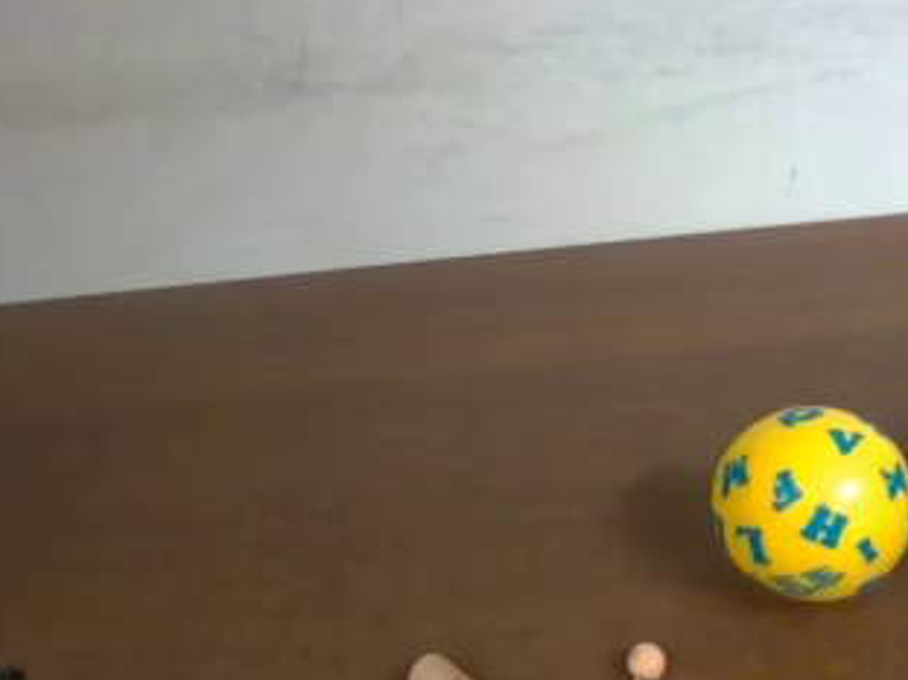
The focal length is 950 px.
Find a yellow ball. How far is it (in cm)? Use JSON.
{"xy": [810, 494], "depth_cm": 29.8}
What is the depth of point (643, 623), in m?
0.33
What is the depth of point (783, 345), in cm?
48.0
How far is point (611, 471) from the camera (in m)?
0.41
